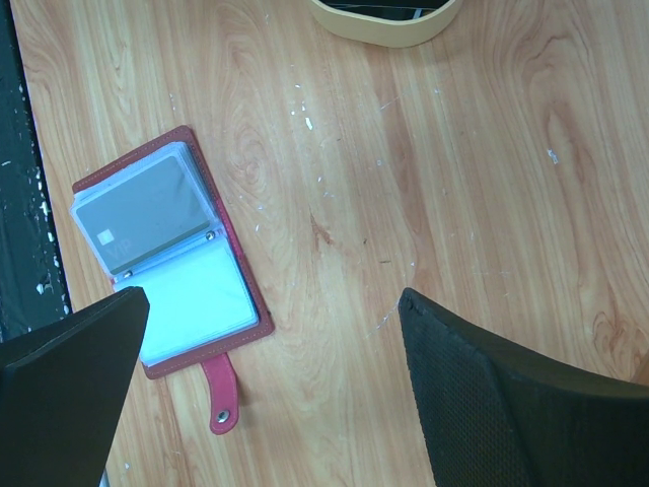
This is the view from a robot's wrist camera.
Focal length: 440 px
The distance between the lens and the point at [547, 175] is 27.7 centimetres.
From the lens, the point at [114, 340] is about 11.9 centimetres away.
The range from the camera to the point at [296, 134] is 29.6 centimetres.
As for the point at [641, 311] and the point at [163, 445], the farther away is the point at [163, 445].
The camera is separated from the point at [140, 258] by 29.9 centimetres.
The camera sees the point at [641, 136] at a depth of 27.0 centimetres.
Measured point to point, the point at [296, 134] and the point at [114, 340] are 20.8 centimetres apart.
